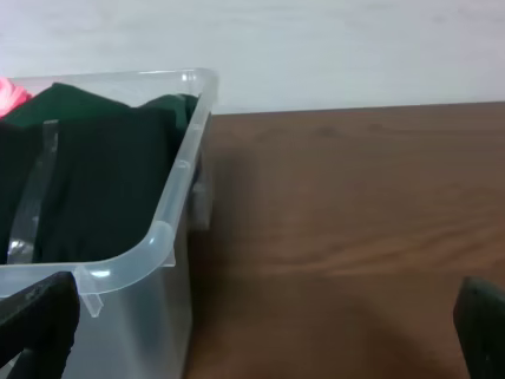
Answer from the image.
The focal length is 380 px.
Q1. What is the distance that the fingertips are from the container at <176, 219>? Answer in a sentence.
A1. The separation between the fingertips and the container at <176, 219> measures 11.0cm.

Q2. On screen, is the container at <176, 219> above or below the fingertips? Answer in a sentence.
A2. The container at <176, 219> appears above the fingertips in the photo.

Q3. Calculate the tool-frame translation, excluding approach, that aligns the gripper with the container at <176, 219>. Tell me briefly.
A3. You'd move 4.6cm to the left and 3.5cm down.

